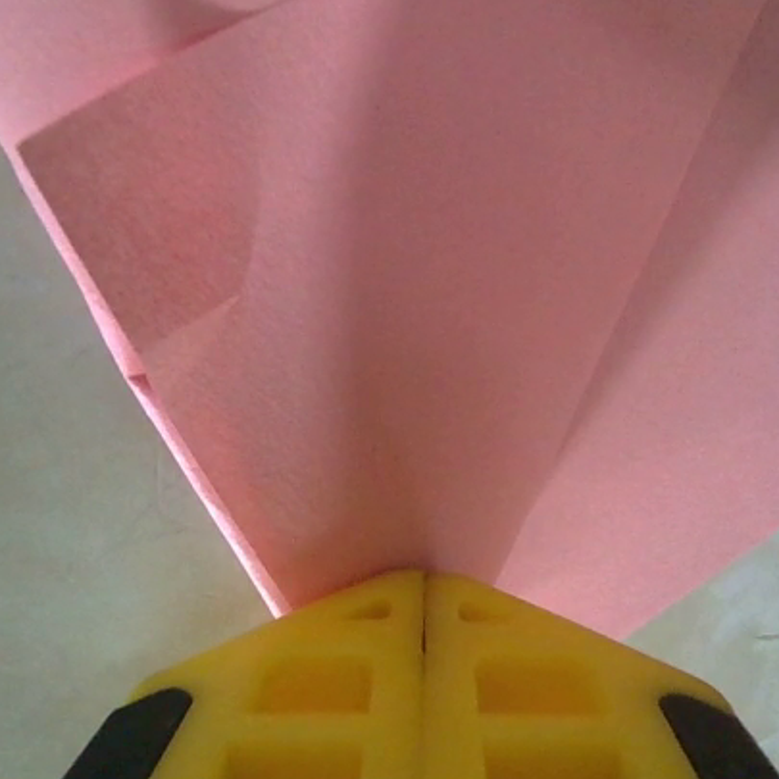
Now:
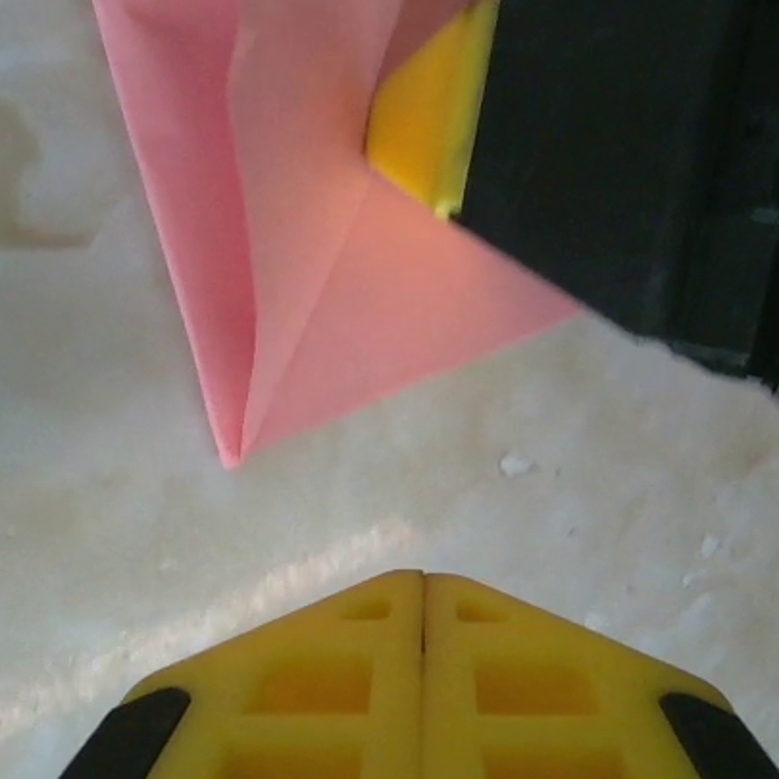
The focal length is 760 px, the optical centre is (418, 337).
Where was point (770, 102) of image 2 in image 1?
out of view
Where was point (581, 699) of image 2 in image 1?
on the gripper
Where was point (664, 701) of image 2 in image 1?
on the gripper
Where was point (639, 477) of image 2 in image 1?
out of view
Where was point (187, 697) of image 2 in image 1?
on the gripper
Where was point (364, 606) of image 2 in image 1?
on the gripper
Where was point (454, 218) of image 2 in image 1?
moved
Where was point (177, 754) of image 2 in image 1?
on the gripper
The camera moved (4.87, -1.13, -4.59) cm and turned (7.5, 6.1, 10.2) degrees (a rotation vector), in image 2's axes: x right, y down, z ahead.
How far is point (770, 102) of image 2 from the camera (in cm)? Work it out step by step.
Same point in image 1: out of view, so can't triangulate
Depth ≈ 10.3 cm
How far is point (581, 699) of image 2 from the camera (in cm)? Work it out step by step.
Same point in image 1: it moves with the camera, so can't triangulate
Depth ≈ 6.9 cm
